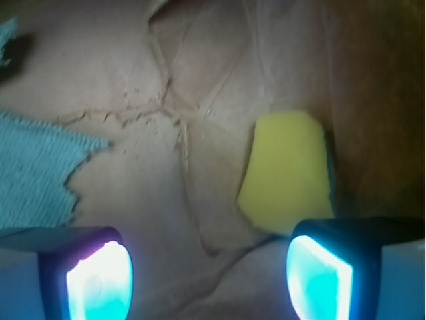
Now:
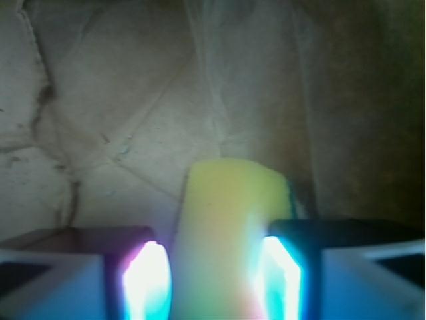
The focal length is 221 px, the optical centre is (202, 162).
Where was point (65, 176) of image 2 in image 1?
[179, 128]
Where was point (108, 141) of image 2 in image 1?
[199, 106]
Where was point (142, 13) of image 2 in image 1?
[215, 17]
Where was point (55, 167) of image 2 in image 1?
[172, 123]
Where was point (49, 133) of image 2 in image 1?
[167, 103]
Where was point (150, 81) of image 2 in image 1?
[223, 65]
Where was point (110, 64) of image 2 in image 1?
[198, 57]
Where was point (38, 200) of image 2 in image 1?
[164, 142]
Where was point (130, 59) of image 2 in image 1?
[209, 52]
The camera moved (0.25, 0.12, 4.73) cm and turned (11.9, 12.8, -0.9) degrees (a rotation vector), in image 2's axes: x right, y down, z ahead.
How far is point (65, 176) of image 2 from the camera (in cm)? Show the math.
Same point in image 1: (179, 128)
Lens distortion: small
Corrected for the turn = (179, 128) rotated by (-11.9, -12.8, 0.9) degrees = (128, 173)
Shift in x = 128 - 65 = 63 px
Pixels from centre = 128 - 202 = -74 px
Depth = (focal length * move right - pixels from centre * move ahead) / shift = (221 * 0.25 - (-74) * 4.73) / 63 = (55.25 - (-350.02)) / 63 = 405.27 / 63 = 6.4 cm
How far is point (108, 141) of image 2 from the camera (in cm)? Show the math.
Same point in image 1: (199, 106)
Lens distortion: small
Corrected for the turn = (199, 106) rotated by (-11.9, -12.8, 0.9) degrees = (150, 152)
Shift in x = 150 - 108 = 42 px
Pixels from centre = 150 - 202 = -52 px
Depth = (focal length * move right - pixels from centre * move ahead) / shift = (221 * 0.25 - (-52) * 4.73) / 42 = (55.25 - (-245.96)) / 42 = 301.21 / 42 = 7.2 cm
